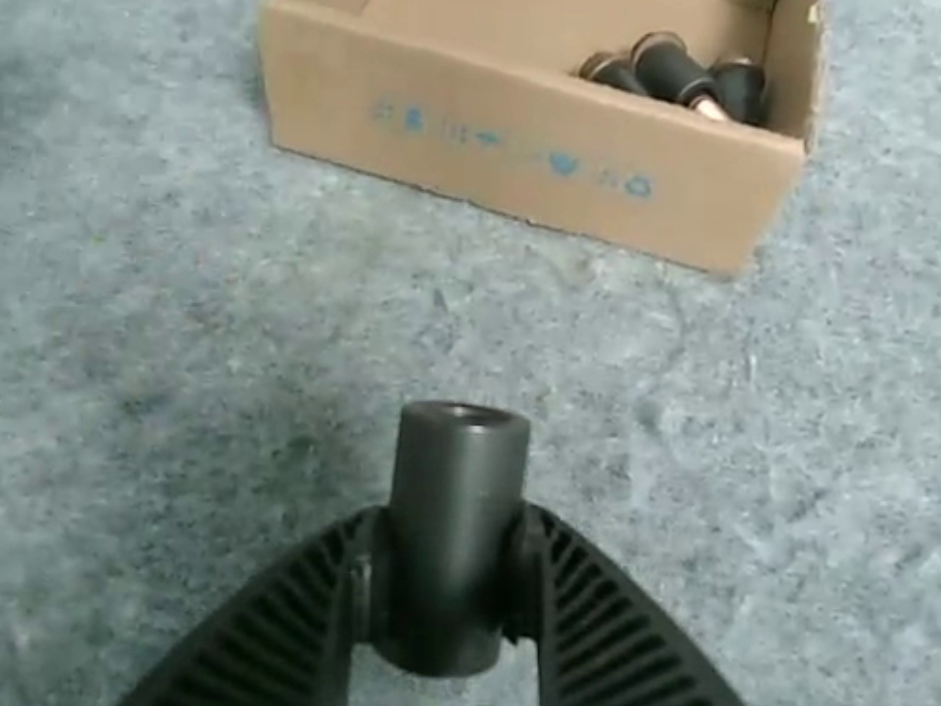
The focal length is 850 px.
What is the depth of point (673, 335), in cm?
24.5
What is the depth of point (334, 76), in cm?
23.6
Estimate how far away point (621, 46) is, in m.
0.315
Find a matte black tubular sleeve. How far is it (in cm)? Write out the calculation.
Location: (462, 455)
Endpoints: (384, 531), (502, 549)
Span in pixels = √((502 − 384)² + (549 − 531)²) = 119 px
True span ≈ 1.7 cm
Distance = focal length × true span ÷ span in pixels = 850 × 1.7 ÷ 119 = 12.1 cm
